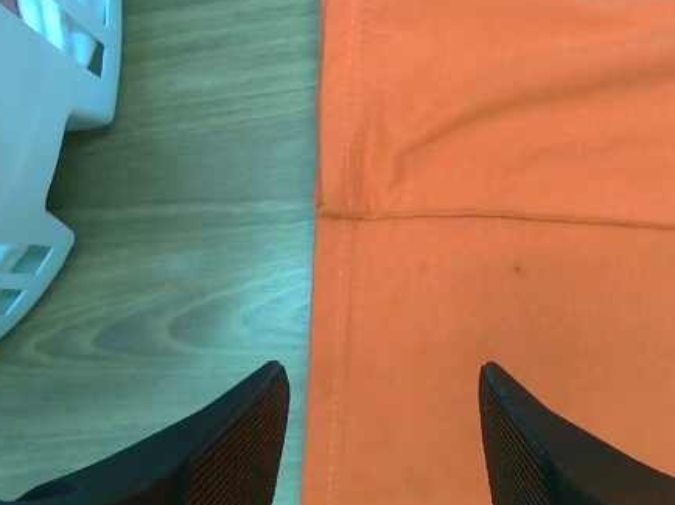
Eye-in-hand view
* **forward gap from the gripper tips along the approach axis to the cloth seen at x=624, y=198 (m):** 0.118
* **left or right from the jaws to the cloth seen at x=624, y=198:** right
